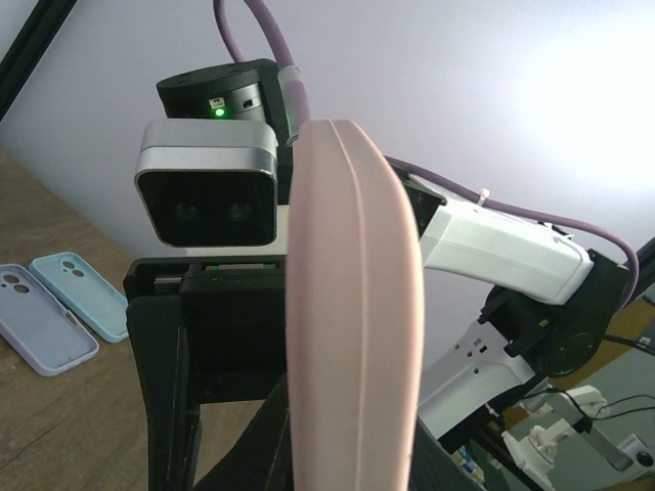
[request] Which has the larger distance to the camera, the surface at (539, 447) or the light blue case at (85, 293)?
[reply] the surface at (539, 447)
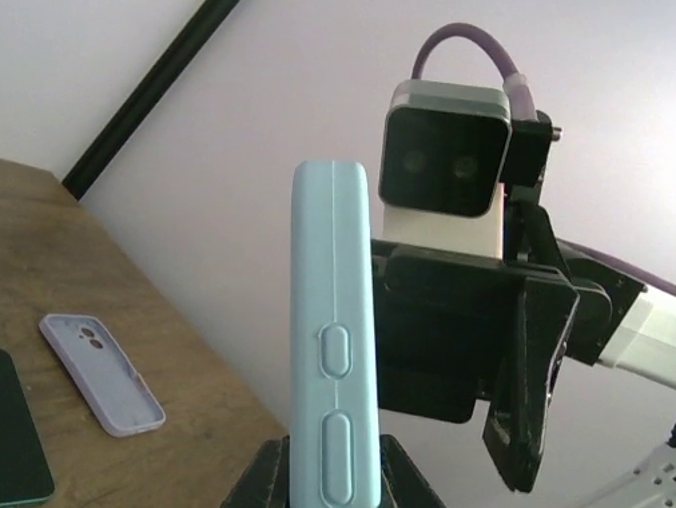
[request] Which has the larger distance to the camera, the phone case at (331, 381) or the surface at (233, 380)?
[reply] the surface at (233, 380)
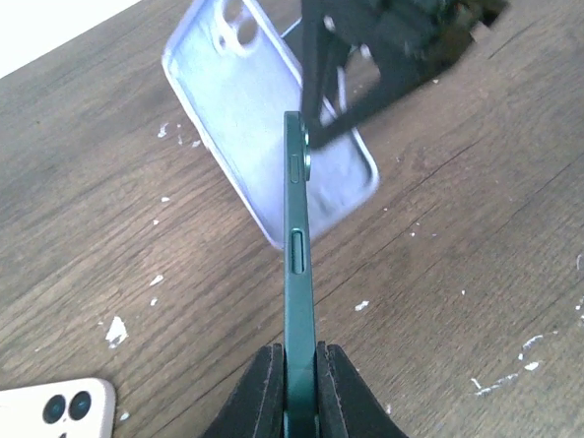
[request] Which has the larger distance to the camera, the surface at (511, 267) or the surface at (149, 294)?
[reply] the surface at (149, 294)
